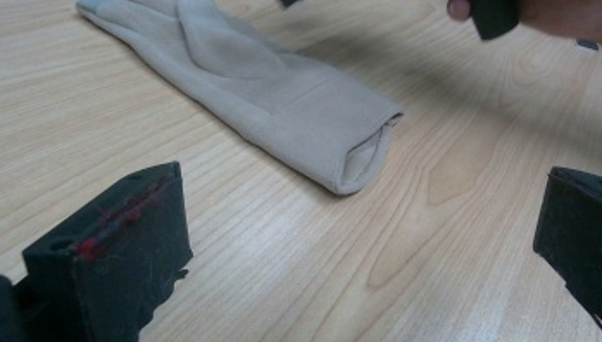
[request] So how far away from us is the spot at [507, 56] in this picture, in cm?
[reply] approximately 32.6 centimeters
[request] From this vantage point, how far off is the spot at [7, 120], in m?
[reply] approximately 0.188 meters
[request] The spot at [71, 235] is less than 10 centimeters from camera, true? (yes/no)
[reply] yes
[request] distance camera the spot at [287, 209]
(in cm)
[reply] approximately 16.8 centimeters
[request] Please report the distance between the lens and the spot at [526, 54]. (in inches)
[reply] approximately 13.3 inches
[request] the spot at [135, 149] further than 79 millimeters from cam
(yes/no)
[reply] yes
